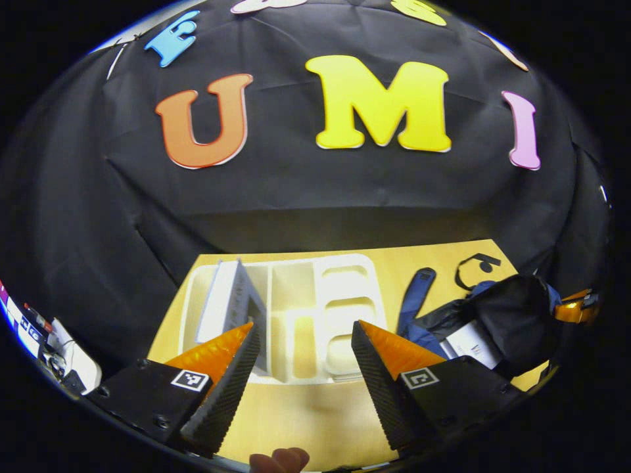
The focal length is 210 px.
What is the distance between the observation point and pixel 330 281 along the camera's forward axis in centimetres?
32.4

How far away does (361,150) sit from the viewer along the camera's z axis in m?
0.440

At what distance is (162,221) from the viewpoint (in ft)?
1.990

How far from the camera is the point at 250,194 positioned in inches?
20.96

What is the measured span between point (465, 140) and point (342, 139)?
32.8cm

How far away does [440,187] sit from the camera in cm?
47.3

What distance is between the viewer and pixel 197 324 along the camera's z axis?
1.038 ft

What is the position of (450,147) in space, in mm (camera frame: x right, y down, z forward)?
(341, -255, 398)

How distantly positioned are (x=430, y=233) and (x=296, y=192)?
424mm

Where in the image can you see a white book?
[472, 341]

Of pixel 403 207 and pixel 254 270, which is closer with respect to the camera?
pixel 254 270

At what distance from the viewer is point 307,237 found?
0.619m

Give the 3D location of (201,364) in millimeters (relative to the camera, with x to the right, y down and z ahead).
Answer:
(-56, 72, 72)

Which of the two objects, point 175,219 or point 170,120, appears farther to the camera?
point 175,219

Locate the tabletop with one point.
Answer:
(310, 413)

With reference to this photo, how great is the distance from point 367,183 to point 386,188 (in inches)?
2.03

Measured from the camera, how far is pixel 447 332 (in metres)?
0.326

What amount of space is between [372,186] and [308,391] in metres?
0.540

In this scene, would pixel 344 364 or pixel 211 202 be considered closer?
pixel 344 364
